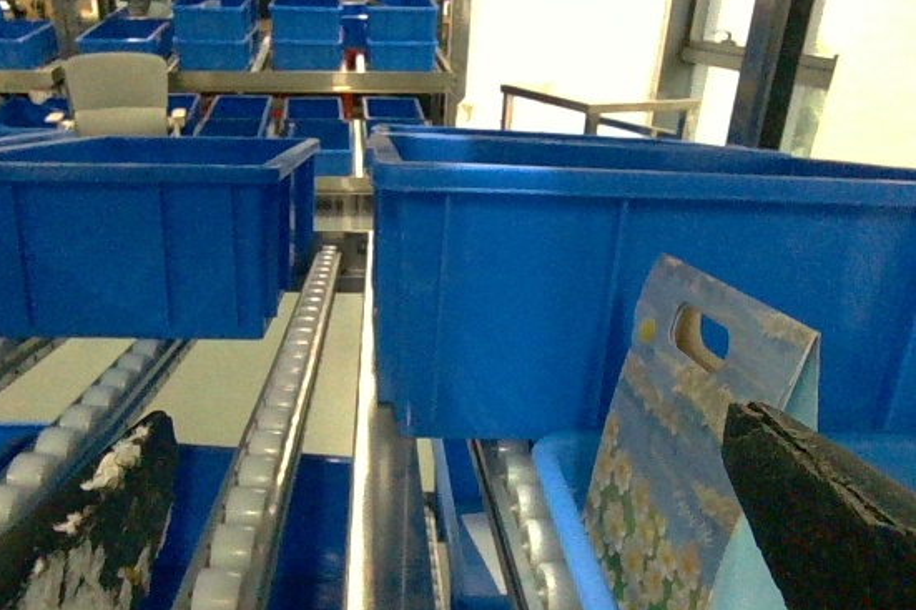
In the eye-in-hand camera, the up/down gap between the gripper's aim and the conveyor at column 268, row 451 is 26.6 cm down.
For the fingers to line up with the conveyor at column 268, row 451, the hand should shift 9.7 cm to the left.
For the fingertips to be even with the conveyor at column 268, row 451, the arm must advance 26.4 cm.
